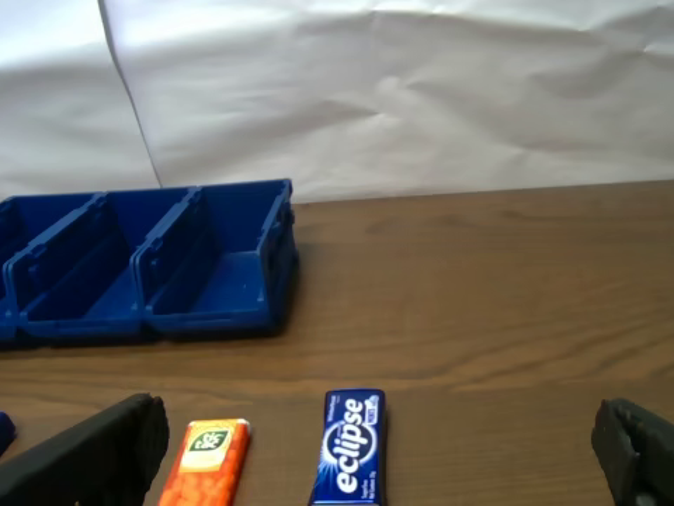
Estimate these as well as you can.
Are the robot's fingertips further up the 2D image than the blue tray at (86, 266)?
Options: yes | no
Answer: no
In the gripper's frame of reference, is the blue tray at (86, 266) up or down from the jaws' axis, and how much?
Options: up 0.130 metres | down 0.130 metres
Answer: down 0.130 metres
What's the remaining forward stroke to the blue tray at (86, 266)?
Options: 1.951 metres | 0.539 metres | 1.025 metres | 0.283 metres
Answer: 0.283 metres
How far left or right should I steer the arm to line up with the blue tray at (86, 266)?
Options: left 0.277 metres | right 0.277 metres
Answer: left 0.277 metres
